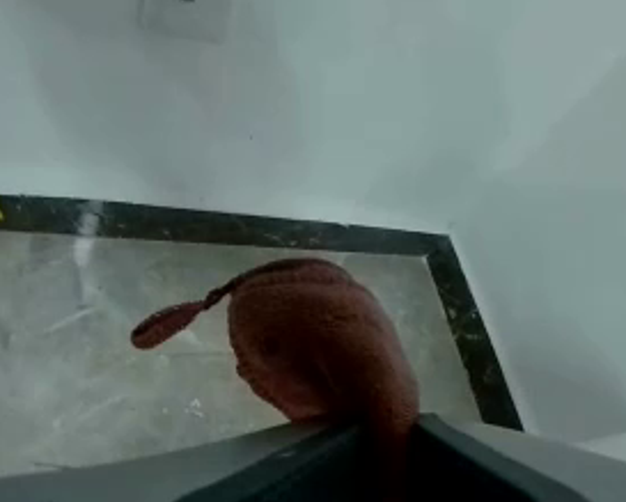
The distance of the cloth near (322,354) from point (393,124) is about 0.459 m.
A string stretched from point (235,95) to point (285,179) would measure 0.172 m.
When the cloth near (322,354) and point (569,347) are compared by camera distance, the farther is point (569,347).
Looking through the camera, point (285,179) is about 0.558 m away.
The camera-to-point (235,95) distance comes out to 0.415 m.
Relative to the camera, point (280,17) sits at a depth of 0.339 m.
